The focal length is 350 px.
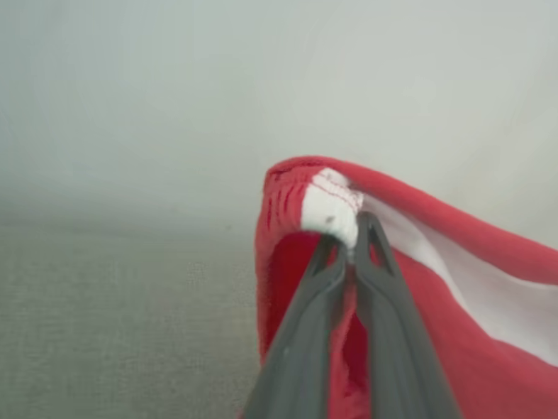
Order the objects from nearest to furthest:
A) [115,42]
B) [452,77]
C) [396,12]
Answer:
[115,42] < [396,12] < [452,77]

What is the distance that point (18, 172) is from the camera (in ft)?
1.380

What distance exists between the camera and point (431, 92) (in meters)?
0.503

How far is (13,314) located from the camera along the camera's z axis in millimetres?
265

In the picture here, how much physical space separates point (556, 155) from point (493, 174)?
0.589 ft

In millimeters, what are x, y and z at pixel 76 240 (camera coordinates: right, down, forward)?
(-175, 27, 336)

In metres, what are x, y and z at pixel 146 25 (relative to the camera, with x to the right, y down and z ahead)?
(-0.128, -0.181, 0.367)

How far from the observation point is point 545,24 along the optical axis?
0.470 metres

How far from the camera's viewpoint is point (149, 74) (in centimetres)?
39.6

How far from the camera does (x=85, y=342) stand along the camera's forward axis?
0.267m

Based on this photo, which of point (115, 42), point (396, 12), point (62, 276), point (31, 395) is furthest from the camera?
point (396, 12)

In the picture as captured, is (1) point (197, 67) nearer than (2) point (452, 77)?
Yes

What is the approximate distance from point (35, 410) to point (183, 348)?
3.83 inches

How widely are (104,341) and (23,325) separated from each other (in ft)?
0.167

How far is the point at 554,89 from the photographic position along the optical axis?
1.846ft

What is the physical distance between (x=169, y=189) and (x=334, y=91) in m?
0.255

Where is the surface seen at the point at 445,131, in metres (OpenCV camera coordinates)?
(0.289, -0.137, 0.559)

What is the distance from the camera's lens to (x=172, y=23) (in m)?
0.370

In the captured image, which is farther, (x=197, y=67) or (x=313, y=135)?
(x=313, y=135)

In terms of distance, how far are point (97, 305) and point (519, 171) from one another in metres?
0.797

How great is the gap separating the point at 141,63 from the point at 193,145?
0.108 m

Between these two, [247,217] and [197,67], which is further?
[247,217]

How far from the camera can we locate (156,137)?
1.440 feet
